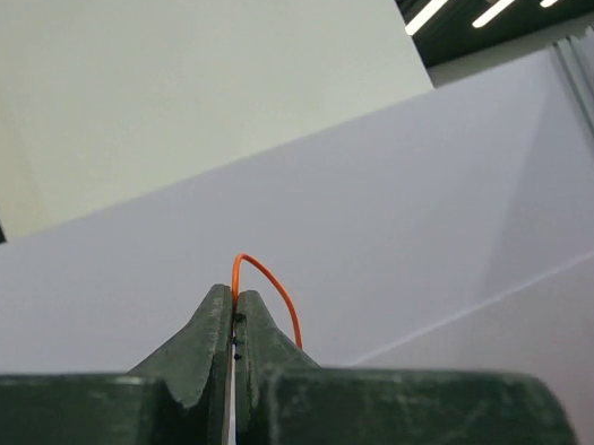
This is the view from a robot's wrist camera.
Now find how far the spot at pixel (523, 34) is from the spot at pixel (35, 130). Give it in mm. Roughly is fine.
=> 3978 millimetres
What distance separates the spot at pixel (35, 130) from the camera, in mm? Roughly is fine.
=> 898 millimetres
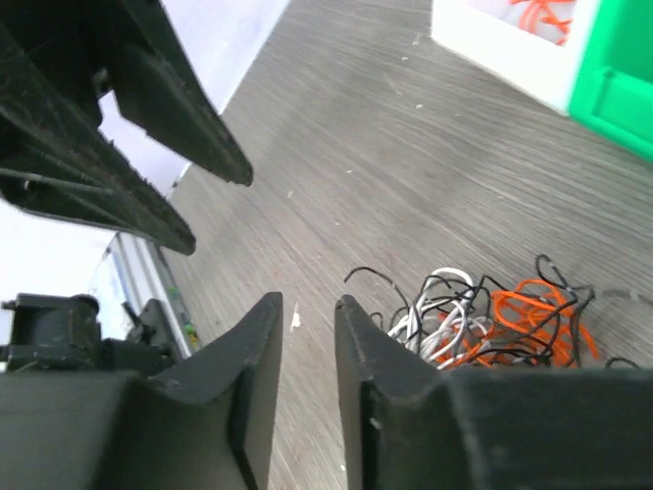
Now find how far the spot at pixel (615, 91) is from the spot at pixel (466, 443). Give it in mm. Roughly is fine.
=> 213 millimetres
What distance separates the spot at pixel (500, 342) from the camera, in mm? Roughly is fine.
=> 231 millimetres
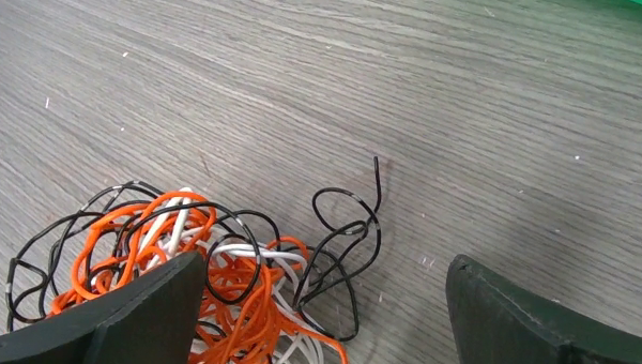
Now find how far the spot at pixel (40, 199) is from the spot at pixel (33, 142). Give it in mm. Roughly is fine.
=> 40 millimetres
What distance separates the spot at pixel (507, 200) from the camera, in mm? Roughly is fine.
=> 163 millimetres
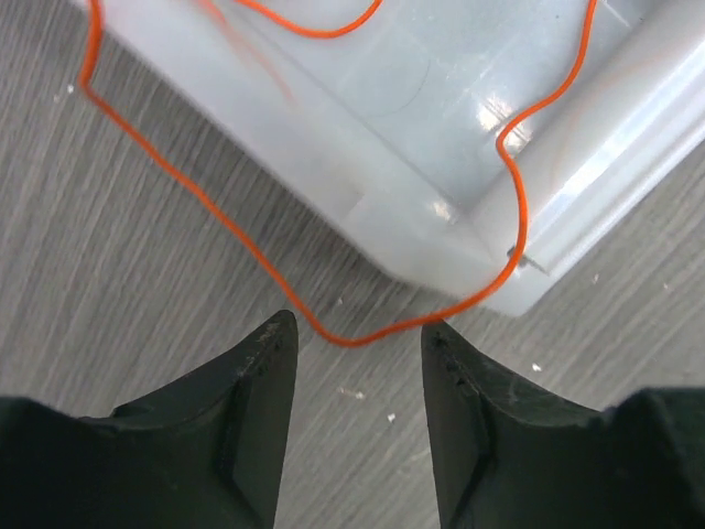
Now find how far the spot at pixel (232, 224) is from the spot at pixel (246, 260). Give it in mm. Roughly is fine.
=> 14 millimetres
What distance separates the spot at pixel (151, 29) from the camera, in mm? Roughly is fine.
=> 79 millimetres
